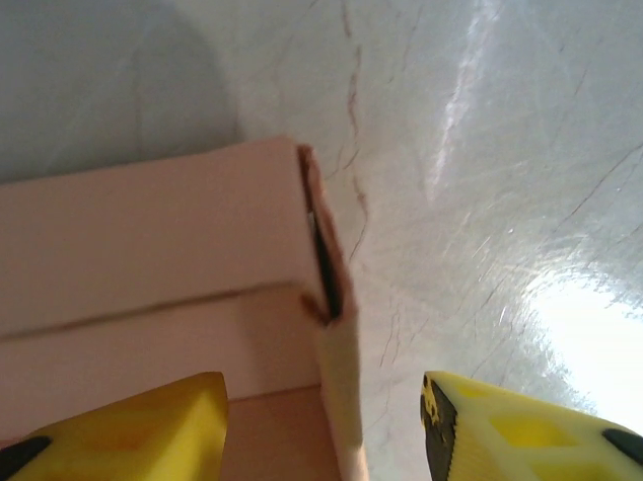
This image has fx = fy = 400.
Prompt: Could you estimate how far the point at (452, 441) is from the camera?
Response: roughly 7.2 cm

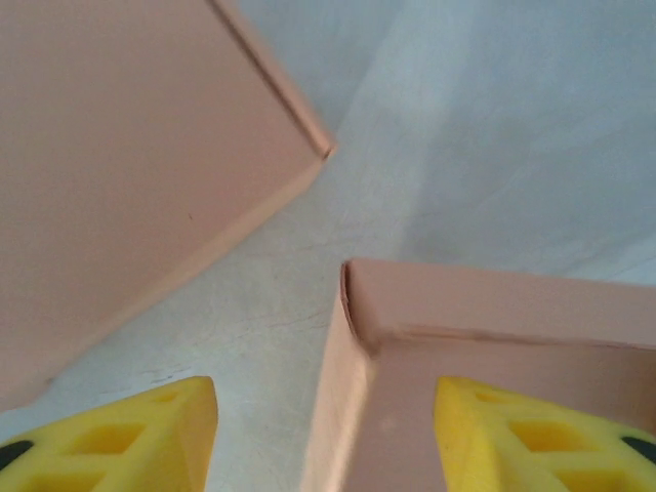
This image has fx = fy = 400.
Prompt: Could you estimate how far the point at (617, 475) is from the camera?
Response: roughly 5.7 cm

